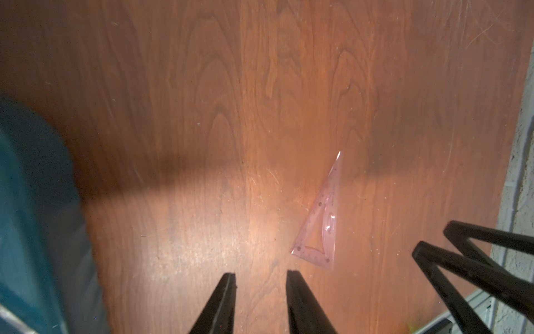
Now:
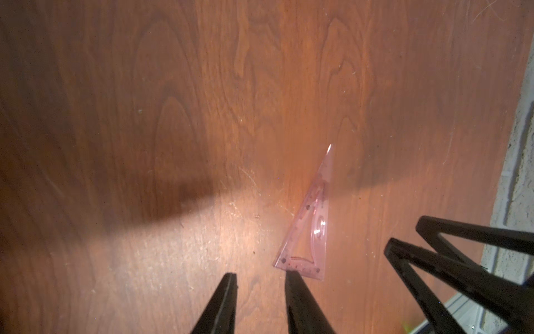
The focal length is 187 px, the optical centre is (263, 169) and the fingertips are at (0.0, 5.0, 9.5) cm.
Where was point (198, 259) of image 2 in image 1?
[232, 241]
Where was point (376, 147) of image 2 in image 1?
[380, 155]
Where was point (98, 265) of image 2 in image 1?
[161, 238]
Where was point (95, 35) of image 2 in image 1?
[173, 70]
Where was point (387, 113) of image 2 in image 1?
[389, 126]
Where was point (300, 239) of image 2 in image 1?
[313, 231]
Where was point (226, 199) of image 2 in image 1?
[255, 193]
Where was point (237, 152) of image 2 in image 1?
[265, 155]
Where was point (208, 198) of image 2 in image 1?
[242, 191]
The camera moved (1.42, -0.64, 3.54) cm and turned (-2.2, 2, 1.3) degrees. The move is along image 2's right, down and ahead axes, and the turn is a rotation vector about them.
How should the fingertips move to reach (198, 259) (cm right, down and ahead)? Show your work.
In image 1: (232, 241)
Lens distortion: small
With the camera's turn undone = (232, 241) rotated by (2.2, -2, -1.3) degrees = (227, 234)
Disparity in x = 227 − 198 = 29 px
Pixels from centre = 227 − 263 = -36 px
Depth = (focal length × move right − pixels from centre × move ahead) ÷ disparity = (187 × 1.42 − (-36) × 3.54) ÷ 29 = (265.54 − (-127.44)) ÷ 29 = 392.98 ÷ 29 = 13.6 cm
Right of the camera ≈ -4.8 cm
Down from the camera ≈ 6.2 cm
From the fingertips = (right, down, depth) − fingertips = (-4.8, 6.2, 13.6) − (0.0, 5.0, 9.5) = (-4.8, 1.2, 4.1) cm
Is that point where the fingertips would close? no
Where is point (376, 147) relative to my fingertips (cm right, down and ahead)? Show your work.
In image 1: (380, 155)
Lens distortion: small
With the camera's turn undone = (380, 155) rotated by (2.2, -2, -1.3) degrees = (371, 146)
Disparity in x = 371 − 376 = -5 px, too small to triangulate
Depth by eye ≈ 20.1 cm
Right of the camera ≈ 12.2 cm
Down from the camera ≈ -2.1 cm
From the fingertips = (right, down, depth) − fingertips = (12.2, -2.1, 20.1) − (0.0, 5.0, 9.5) = (12.2, -7.1, 10.6) cm
Is that point where the fingertips would close? no
